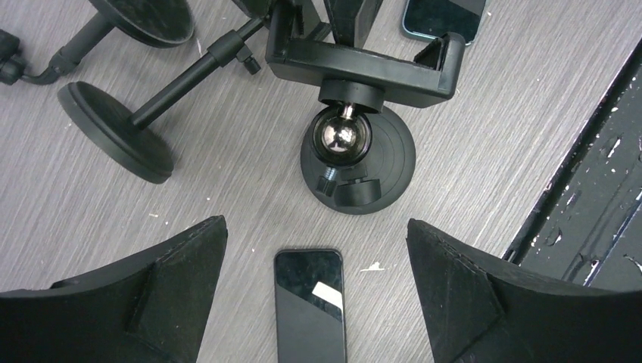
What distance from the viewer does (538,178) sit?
0.31m

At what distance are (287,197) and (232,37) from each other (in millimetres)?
162

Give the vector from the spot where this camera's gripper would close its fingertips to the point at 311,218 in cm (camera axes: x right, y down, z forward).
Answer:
(-0.7, 1.9, 18.9)

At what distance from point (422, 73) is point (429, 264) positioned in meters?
0.07

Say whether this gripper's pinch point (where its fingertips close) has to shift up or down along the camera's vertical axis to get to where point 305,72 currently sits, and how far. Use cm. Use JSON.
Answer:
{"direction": "up", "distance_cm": 6.1}

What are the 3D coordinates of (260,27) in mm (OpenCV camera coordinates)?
(-59, -150, 316)

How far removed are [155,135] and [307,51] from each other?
26.8cm

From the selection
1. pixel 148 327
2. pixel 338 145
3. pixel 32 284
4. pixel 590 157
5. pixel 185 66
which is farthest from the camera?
pixel 32 284

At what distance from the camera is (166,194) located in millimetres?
359

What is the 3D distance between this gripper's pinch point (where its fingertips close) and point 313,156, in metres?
0.17

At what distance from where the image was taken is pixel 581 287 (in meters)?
0.07

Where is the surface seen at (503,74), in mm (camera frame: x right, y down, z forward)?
(174, -103, 311)

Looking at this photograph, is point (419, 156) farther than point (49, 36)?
No

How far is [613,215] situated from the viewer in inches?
11.79

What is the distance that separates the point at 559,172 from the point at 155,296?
1.153 feet

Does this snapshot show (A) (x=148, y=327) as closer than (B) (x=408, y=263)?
Yes

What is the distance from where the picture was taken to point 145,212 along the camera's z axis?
363 millimetres

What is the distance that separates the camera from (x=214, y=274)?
13.2 cm

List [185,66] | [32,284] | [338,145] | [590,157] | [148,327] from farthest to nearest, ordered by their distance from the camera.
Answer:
[32,284], [185,66], [590,157], [338,145], [148,327]

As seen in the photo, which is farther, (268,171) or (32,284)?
(32,284)

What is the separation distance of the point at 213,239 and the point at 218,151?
0.773 feet

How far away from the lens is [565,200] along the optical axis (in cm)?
30.6

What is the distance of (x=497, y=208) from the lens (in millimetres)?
315

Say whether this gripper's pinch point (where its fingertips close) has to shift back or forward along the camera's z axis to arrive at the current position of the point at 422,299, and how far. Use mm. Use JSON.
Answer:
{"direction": "back", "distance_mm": 22}

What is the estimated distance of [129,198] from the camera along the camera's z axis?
1.197ft

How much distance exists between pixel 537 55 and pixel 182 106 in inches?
14.19

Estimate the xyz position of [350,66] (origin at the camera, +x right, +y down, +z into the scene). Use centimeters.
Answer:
(1.1, -4.2, 12.0)
